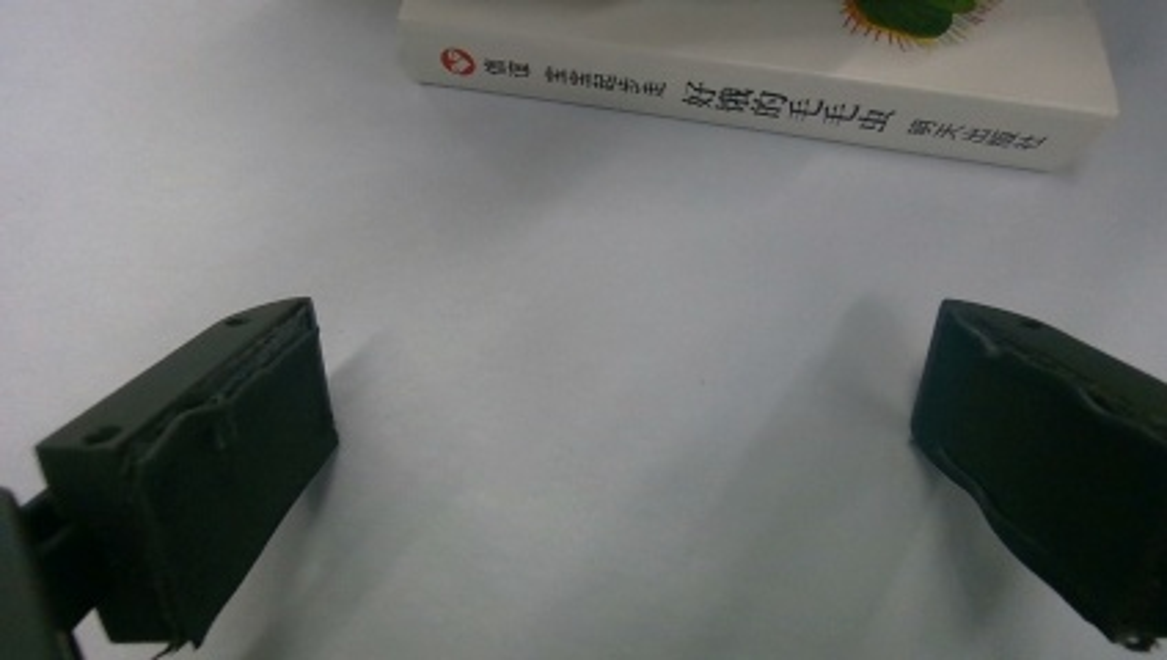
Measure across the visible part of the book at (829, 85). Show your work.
Real span: about 13.3 cm
Edge pixels: (425, 85), (1113, 85)
Apparent span = 1113 - 425 = 688 px
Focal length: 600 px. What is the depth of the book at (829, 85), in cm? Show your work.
Depth = focal length * real span / apparent span = 600 * 13.3 / 688 = 11.6 cm
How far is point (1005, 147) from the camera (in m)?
0.12
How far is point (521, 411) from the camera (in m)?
0.10
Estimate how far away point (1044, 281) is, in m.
0.11
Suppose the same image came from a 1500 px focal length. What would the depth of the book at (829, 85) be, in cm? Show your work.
Depth = focal length * real span / apparent span = 1500 * 13.3 / 688 = 29.0 cm
